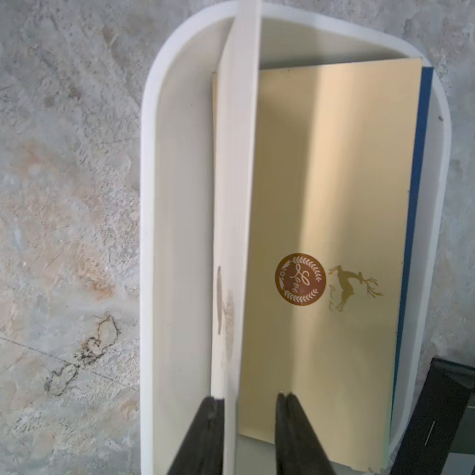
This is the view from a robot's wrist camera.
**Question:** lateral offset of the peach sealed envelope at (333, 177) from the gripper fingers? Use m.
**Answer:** Right 0.040 metres.

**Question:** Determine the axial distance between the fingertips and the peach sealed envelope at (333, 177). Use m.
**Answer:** 0.077 metres.

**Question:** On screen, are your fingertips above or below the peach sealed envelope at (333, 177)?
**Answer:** Below.

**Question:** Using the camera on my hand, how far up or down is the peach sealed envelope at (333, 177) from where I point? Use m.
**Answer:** Up 0.046 metres.

